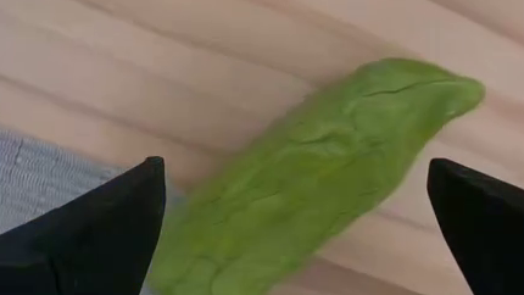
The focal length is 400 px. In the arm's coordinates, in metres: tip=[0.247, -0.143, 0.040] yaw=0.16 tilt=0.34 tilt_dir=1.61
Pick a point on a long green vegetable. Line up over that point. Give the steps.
Long green vegetable: at (306, 182)
Spot straight below the gripper: (293, 155)
Error right in the image ≈ 0.004 m
Error up in the image ≈ -0.010 m
Image right, in the arm's axes = (cos(yaw), sin(yaw)) = (cos(0.16), sin(0.16)) = (0.987, 0.159)
Image up, in the arm's axes = (-sin(yaw), cos(yaw)) = (-0.159, 0.987)
Move = error right × image right + error up × image up = 0.004 × (0.987, 0.159) + (-0.010) × (-0.159, 0.987) = (0.006, -0.009) m
New position = tip + move = (0.247, -0.143) + (0.006, -0.009) = (0.253, -0.152) m
Distance to move = √(0.006² + (-0.009)²) = 0.011 m
Lined up to begin with (within 0.02 m)? 0.011 < 0.02, so yes
